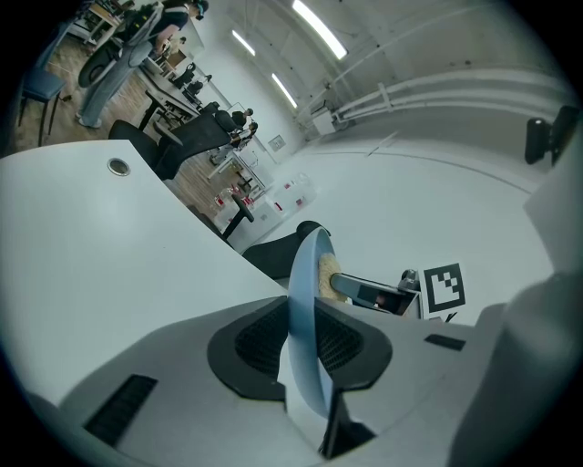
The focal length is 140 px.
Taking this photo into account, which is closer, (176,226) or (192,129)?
(176,226)

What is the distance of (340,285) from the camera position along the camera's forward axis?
205 mm

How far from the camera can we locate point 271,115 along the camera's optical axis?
4125 mm

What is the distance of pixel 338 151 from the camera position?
211.0 centimetres

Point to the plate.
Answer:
(303, 310)

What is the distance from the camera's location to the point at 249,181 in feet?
14.001

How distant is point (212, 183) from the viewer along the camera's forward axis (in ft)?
7.957

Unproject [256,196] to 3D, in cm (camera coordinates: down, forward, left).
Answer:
(-76.1, 285.4, 84.2)

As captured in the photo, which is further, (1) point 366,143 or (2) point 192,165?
(2) point 192,165

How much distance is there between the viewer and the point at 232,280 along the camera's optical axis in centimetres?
36.1

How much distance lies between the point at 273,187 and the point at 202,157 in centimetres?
193.8

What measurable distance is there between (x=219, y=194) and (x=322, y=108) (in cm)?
300.1

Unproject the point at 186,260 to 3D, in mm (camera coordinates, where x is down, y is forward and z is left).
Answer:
(64, 261, 247)

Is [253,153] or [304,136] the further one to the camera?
[304,136]

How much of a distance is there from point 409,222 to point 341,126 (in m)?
3.206

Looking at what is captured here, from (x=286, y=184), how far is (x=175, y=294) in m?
1.321

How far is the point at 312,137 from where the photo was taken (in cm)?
452.2

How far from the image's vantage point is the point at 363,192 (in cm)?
101.1
